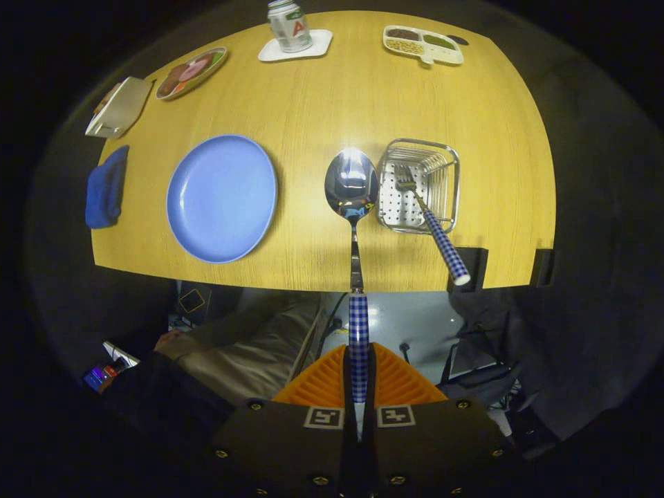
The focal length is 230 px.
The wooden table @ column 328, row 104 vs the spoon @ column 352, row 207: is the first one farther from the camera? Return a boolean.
true
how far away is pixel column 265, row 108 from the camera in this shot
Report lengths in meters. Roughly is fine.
Somewhere near 0.29m.
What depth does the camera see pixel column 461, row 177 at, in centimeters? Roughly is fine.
It's roughly 27cm from the lens.
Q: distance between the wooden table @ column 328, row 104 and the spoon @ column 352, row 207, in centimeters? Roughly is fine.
Estimated: 25cm.
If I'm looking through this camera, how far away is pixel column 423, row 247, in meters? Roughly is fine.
Pixel column 423, row 247 sits about 0.30m away.
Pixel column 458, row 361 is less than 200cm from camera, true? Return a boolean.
true
